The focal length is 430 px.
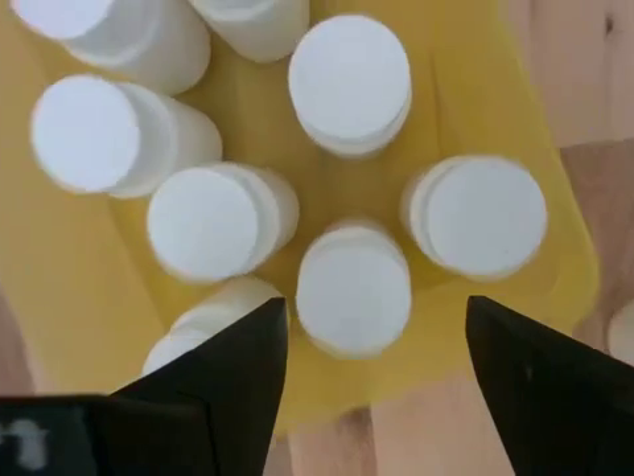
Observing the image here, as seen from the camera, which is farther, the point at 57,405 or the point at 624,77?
the point at 624,77

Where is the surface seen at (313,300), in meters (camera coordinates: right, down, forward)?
(-0.001, 0.019, 0.133)

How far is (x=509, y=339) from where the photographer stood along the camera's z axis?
8.0 cm

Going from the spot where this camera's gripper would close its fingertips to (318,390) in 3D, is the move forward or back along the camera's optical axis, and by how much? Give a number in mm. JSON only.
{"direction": "forward", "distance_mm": 39}

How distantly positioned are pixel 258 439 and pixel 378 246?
0.068 m

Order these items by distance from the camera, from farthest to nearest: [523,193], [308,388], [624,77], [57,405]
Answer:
1. [624,77]
2. [308,388]
3. [523,193]
4. [57,405]

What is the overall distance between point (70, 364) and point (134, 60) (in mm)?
126

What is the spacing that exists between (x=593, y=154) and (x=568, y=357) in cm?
15.7

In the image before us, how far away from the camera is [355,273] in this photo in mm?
130

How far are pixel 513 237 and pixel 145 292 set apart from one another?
0.173 metres

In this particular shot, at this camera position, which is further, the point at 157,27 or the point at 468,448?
the point at 468,448

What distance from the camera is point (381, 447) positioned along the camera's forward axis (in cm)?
21.2

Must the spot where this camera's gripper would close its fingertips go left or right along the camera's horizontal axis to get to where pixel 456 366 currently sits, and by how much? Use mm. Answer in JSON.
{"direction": "right", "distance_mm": 30}

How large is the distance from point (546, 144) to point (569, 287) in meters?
0.047

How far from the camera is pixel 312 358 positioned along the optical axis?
0.504ft

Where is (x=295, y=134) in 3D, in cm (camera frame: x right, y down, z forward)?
(-1.0, -4.8, 20.0)

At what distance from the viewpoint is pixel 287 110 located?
0.653ft

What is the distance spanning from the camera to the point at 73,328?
7.44 inches

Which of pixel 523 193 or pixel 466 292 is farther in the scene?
pixel 466 292

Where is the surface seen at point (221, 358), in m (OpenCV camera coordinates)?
(-0.016, 0.020, 0.073)

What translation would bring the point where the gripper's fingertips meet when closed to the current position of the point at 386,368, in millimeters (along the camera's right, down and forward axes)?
(7, 24, 37)

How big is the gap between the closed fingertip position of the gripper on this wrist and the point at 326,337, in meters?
0.031

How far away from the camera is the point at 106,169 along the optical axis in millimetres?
136

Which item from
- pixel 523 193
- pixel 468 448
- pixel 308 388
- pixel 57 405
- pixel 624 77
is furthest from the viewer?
pixel 468 448

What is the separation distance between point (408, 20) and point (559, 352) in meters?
0.166

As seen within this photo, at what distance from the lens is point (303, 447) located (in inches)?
8.54

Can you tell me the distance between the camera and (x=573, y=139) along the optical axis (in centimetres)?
18.7
